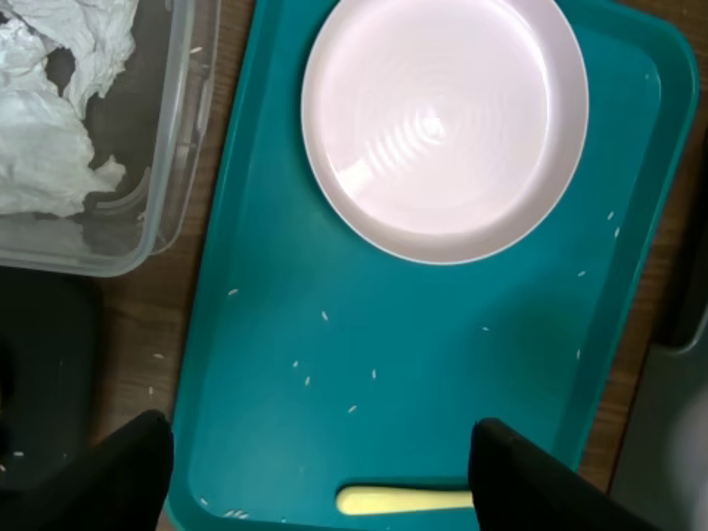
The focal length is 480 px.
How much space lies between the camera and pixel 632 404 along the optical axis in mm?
401

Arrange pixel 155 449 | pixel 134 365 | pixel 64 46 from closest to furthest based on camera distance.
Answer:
pixel 155 449 < pixel 64 46 < pixel 134 365

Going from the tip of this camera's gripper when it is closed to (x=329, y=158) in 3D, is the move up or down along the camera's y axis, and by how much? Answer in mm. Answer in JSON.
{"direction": "up", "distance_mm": 101}

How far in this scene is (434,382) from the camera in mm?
349

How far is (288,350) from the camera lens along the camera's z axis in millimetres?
320

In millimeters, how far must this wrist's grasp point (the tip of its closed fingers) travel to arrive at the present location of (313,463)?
267

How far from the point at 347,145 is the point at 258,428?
19.8 centimetres

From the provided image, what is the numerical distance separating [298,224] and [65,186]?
0.445ft

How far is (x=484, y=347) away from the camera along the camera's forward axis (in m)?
0.354

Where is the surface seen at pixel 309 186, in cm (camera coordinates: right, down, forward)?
(-2.9, -5.0, 30.5)

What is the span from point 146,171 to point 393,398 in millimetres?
223

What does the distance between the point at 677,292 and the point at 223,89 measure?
0.371 metres

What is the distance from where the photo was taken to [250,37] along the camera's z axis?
0.894 feet

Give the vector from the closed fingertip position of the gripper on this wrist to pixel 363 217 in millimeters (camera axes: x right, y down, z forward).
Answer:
(13, -64, 212)

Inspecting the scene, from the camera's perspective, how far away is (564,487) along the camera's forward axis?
6.7 cm

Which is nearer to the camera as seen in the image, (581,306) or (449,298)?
(449,298)

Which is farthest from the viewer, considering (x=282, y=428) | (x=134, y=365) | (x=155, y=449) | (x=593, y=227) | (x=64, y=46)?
(x=593, y=227)

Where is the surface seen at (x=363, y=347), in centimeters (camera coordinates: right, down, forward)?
(0.6, 5.6, 33.2)

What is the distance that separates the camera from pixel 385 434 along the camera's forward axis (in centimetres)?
34.8

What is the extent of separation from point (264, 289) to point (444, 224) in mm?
127

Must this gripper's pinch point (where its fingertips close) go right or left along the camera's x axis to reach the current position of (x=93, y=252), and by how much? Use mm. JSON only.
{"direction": "left", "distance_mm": 139}

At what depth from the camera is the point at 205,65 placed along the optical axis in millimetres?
275

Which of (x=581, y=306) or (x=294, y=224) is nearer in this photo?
(x=294, y=224)

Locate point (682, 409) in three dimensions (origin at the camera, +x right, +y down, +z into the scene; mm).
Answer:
(238, 105, 362)

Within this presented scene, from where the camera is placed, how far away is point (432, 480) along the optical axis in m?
0.364

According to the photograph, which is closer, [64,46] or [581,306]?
[64,46]

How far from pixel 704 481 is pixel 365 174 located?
1.029 feet
